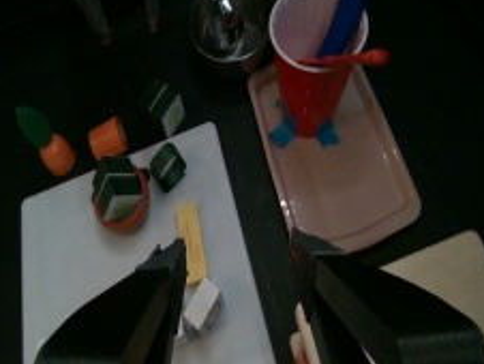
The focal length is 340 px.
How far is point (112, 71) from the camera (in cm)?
49.5
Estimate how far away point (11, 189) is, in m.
0.447
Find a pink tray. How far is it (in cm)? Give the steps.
Position in the image: (358, 191)
Endpoints: (273, 171), (391, 131)
Span in pixels = √((391 - 273)² + (171 - 131)²) = 125 px
Real span ≈ 14.6 cm
Distance = focal length × real span / span in pixels = 340 × 14.6 / 125 = 39.7 cm
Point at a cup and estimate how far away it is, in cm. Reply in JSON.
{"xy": [300, 18], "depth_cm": 37.1}
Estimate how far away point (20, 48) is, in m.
0.544
